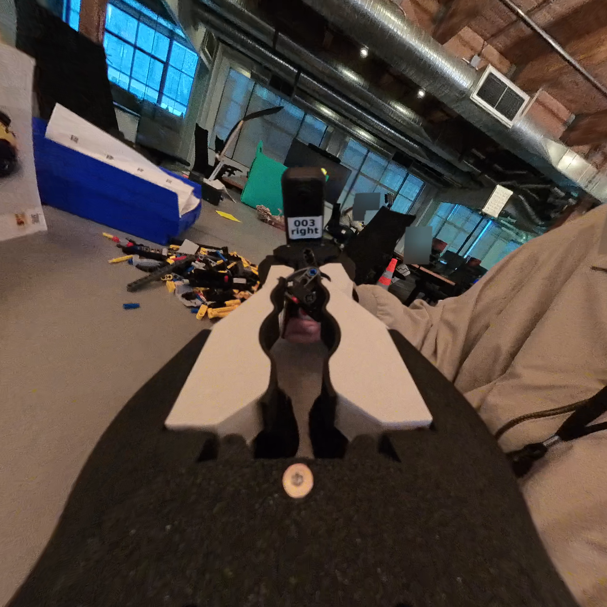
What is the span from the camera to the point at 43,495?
0.450ft

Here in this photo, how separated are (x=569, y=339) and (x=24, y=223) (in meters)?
0.66

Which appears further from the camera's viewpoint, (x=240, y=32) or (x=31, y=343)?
(x=240, y=32)

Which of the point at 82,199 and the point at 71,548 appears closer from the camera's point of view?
the point at 71,548

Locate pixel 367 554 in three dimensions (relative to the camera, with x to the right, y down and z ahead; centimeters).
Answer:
(1.0, 4.0, 4.1)

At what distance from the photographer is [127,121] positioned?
13.264 ft

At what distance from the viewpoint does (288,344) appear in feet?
1.20

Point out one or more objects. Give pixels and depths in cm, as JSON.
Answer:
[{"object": "grey table", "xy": [64, 344], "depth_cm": 21.7}, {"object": "blue bin", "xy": [107, 194], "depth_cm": 41.6}]

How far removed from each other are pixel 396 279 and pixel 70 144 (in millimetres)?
4237

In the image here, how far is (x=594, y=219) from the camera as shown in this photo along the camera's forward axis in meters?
0.32

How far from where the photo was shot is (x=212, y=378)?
7.5cm

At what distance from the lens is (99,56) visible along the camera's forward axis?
3.717 feet

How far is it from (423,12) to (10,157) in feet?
15.51

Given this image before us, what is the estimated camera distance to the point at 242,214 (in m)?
1.07

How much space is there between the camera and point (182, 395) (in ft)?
0.23

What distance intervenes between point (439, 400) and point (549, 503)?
27.1 centimetres

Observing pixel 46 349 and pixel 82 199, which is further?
pixel 82 199

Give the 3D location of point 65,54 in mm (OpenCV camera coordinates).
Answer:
(-902, -944, 966)
